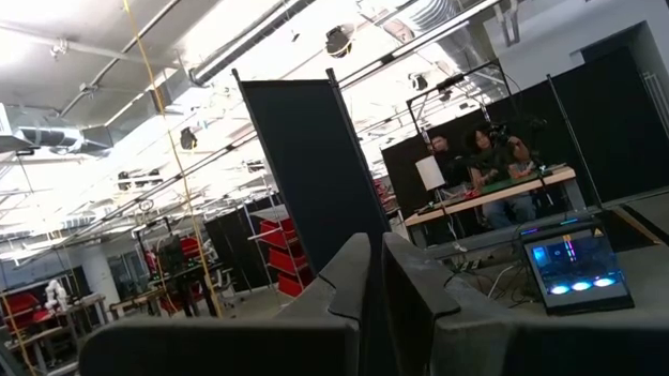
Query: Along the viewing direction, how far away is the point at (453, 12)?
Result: I'd say 360.5 centimetres.
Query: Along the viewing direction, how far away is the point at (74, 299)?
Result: I'd say 444.4 centimetres.
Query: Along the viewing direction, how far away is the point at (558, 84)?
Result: I'd say 421.6 centimetres.
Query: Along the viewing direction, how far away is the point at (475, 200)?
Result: I'd say 245.3 centimetres.
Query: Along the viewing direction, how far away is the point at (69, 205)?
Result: I'd say 462.0 centimetres.
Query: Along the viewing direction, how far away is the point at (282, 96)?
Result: I'd say 145.5 centimetres.
